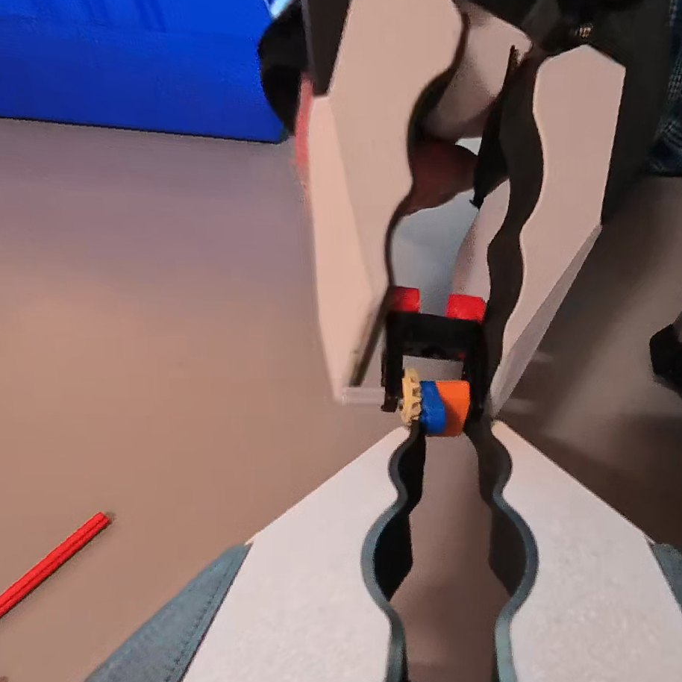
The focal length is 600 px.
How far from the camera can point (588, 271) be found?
0.272 meters

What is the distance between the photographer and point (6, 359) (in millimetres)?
276

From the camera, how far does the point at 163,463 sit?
233 mm

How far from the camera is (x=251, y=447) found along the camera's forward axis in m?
0.233

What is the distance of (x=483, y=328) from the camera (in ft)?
0.504

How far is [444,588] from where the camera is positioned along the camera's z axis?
0.185 meters

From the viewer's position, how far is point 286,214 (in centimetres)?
31.7

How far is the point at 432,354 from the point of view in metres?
0.149

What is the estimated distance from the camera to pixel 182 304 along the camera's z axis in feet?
0.938
